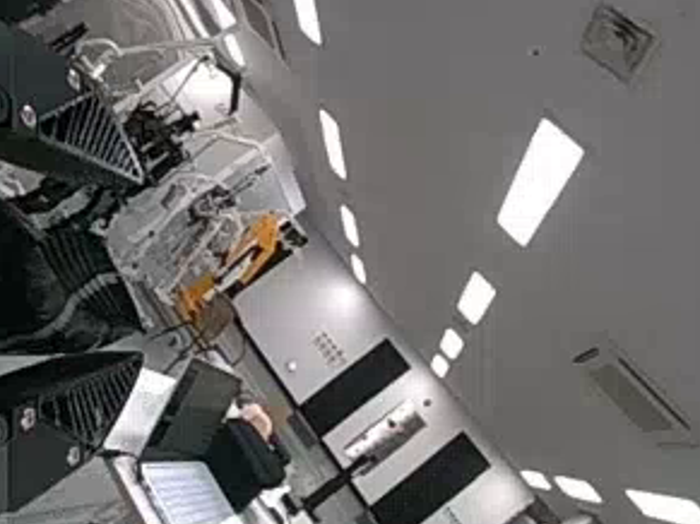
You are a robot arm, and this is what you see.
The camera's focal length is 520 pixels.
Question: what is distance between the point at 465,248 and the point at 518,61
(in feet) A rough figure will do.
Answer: ~8 ft

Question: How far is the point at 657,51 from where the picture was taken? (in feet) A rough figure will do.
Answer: ~6 ft

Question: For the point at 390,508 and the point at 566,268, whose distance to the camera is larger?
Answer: the point at 390,508

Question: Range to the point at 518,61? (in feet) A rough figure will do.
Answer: ~9 ft

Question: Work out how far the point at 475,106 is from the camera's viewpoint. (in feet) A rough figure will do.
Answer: ~10 ft

